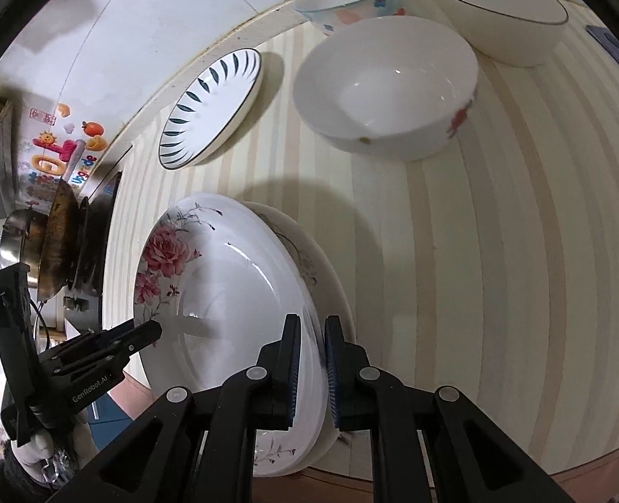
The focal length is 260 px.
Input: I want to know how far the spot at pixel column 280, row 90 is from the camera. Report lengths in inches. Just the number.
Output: 9.3
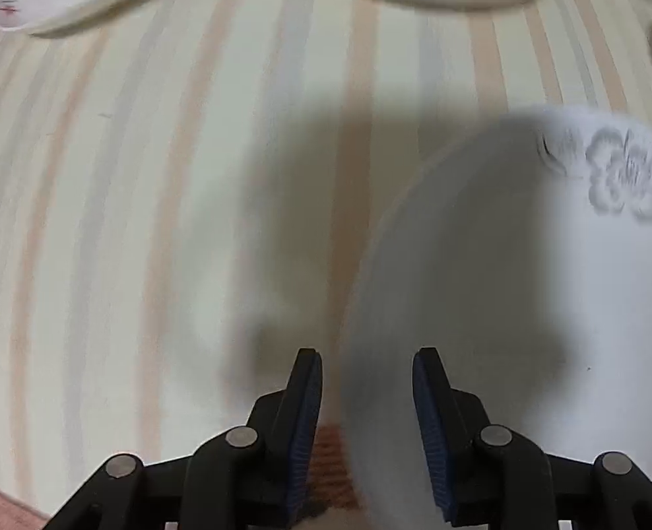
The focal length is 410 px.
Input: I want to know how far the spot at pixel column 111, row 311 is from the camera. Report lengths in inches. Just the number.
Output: 6.0
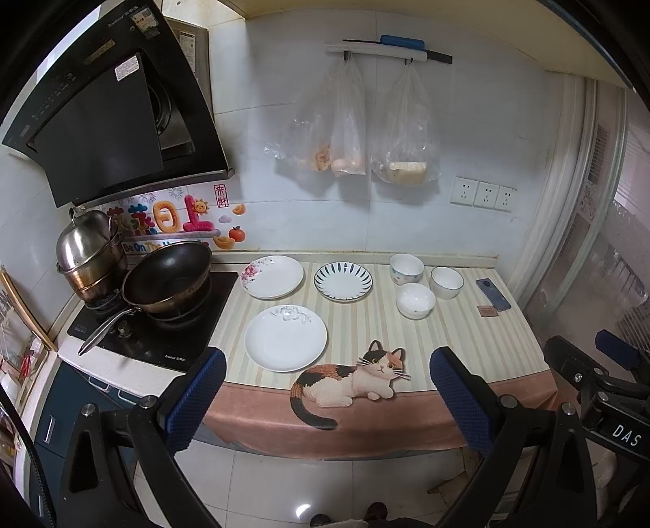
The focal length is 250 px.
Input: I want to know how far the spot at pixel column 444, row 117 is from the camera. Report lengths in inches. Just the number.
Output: 20.8
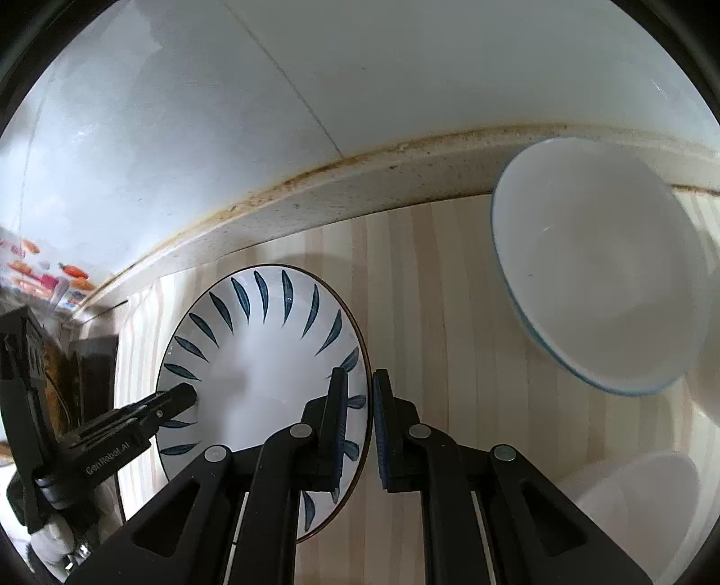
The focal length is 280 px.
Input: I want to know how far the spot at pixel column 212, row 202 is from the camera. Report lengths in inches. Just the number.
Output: 7.6
